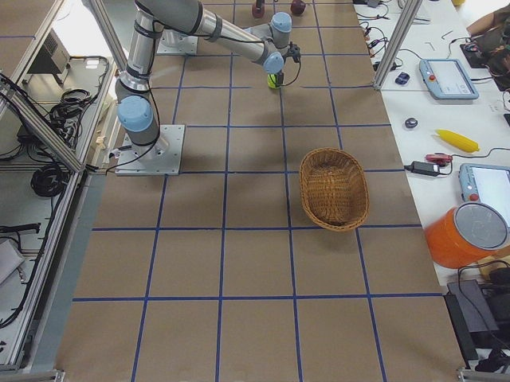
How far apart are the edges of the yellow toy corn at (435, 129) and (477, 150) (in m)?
0.190
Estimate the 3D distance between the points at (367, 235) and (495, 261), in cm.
46.7
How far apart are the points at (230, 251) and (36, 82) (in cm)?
245.5
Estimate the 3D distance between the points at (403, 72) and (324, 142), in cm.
70.3
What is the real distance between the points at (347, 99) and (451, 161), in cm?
52.5
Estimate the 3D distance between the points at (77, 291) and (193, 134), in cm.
72.1
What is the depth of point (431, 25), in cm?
178.8
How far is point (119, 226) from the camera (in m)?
1.066
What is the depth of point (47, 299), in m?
1.708
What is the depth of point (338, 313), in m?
0.921
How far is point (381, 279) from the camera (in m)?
0.969
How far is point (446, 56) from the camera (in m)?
1.633
